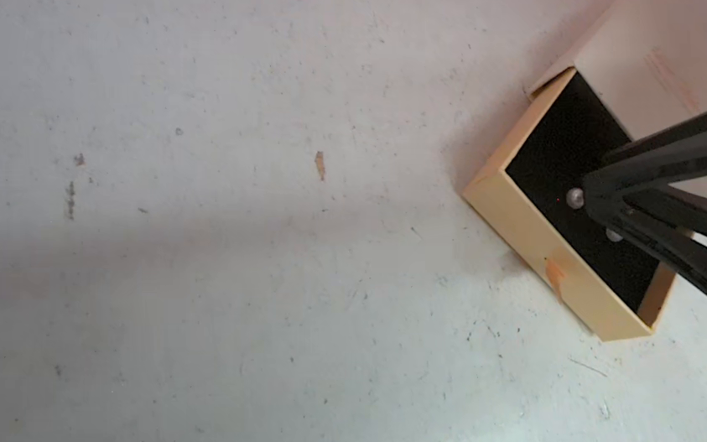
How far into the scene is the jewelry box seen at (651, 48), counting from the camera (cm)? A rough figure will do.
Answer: 23 cm.
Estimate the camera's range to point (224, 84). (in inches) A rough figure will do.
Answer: 8 in.
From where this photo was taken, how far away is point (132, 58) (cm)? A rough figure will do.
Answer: 20 cm.
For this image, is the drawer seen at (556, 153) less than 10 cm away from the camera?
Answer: No.
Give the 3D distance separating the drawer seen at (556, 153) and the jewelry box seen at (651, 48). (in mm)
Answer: 81 mm.
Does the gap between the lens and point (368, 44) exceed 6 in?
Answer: Yes.
